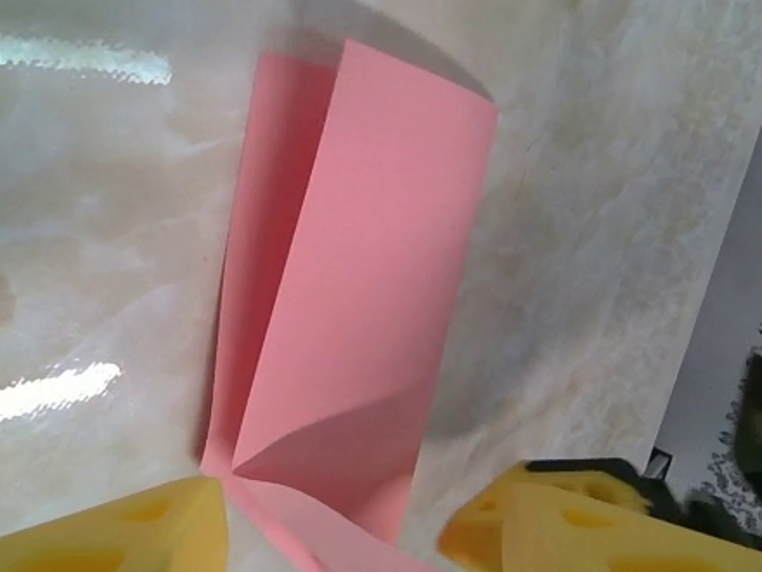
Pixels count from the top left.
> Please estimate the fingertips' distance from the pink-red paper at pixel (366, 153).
About 3.9 in.
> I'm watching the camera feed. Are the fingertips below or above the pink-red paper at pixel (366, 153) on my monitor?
Below.
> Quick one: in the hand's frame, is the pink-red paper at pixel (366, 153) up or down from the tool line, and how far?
0.9 in up.
